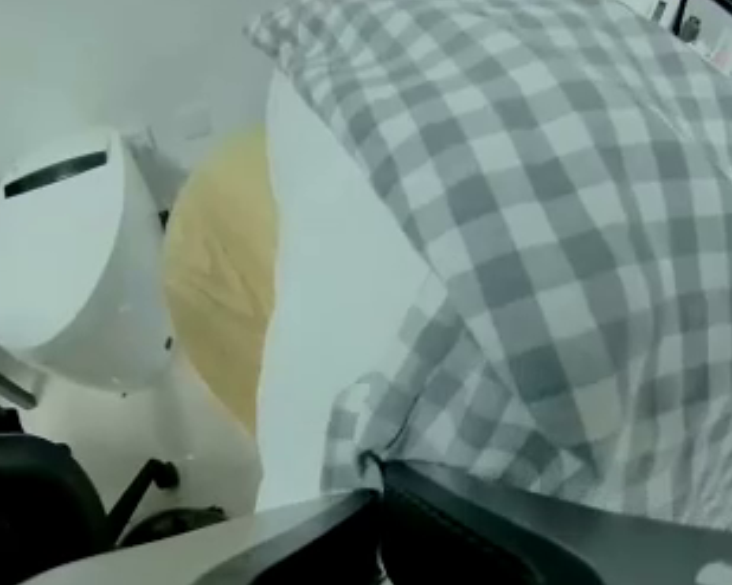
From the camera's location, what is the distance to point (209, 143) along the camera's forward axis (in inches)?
43.68

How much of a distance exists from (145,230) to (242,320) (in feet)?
2.323

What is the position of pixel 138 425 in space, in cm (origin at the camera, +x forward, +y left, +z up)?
(86.1, 62.9, -36.4)

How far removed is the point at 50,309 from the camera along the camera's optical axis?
0.552 m

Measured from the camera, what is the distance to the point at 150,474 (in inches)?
28.47

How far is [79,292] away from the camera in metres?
0.576

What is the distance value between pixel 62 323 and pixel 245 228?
0.505 m

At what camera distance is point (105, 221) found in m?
0.659

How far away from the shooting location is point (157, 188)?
3.663ft

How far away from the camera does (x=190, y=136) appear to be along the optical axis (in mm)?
1056

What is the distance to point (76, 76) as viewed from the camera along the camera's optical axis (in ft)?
2.397

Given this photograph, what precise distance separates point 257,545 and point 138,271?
844 millimetres

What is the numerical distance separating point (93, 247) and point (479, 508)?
81.1 centimetres

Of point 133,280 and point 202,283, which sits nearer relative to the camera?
point 202,283

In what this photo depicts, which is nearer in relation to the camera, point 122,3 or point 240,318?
point 240,318

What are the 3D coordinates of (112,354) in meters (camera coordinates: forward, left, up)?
(0.700, 0.566, -0.136)

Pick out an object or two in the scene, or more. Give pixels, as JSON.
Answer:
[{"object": "white pillow", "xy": [318, 294]}]

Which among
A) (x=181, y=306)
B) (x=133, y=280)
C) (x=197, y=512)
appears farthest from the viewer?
(x=133, y=280)
